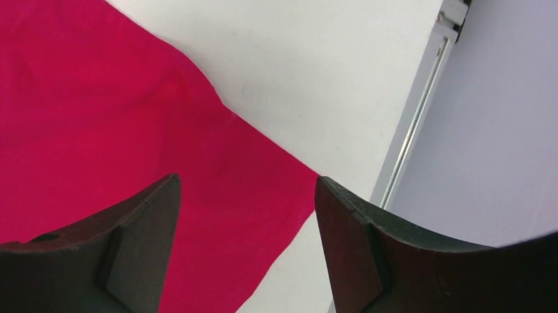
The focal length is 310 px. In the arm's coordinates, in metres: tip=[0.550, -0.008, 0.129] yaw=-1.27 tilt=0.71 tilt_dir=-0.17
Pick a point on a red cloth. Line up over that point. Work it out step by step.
Red cloth: at (90, 113)
Spot straight below the gripper: (198, 130)
Offset right in the image: about -0.077 m
Offset up in the image: about 0.020 m
Image right, in the arm's axes = (cos(yaw), sin(yaw)) = (cos(-1.27), sin(-1.27)) = (0.296, -0.955)
Image up, in the arm's axes = (-sin(yaw), cos(yaw)) = (0.955, 0.296)
Move = offset right * image right + offset up * image up = -0.077 * (0.296, -0.955) + 0.020 * (0.955, 0.296) = (-0.004, 0.079) m
Goal = tip + move = (0.550, -0.008) + (-0.004, 0.079) = (0.546, 0.071) m
Distance to move = sqrt((-0.004)^2 + 0.079^2) = 0.079 m
Lined up to begin with (within 0.02 m)? 0.079 >= 0.02, so no
